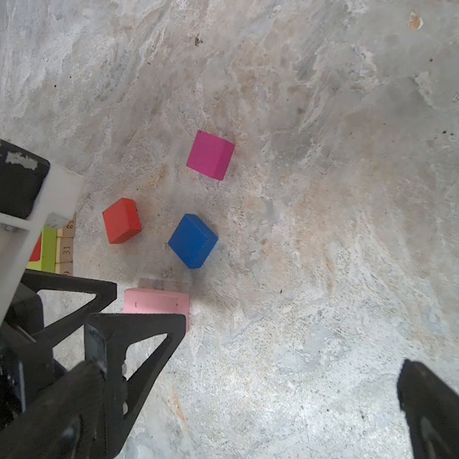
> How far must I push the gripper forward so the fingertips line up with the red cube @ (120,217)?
19 cm
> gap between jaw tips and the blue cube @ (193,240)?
16 cm
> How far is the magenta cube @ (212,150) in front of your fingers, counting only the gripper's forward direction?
18 cm
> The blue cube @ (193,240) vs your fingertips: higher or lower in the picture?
Higher
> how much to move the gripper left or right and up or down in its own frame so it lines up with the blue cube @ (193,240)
Left by 4 cm, down by 5 cm
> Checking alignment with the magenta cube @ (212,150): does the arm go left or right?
Left
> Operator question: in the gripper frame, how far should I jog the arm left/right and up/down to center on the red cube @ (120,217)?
Left by 11 cm, down by 6 cm
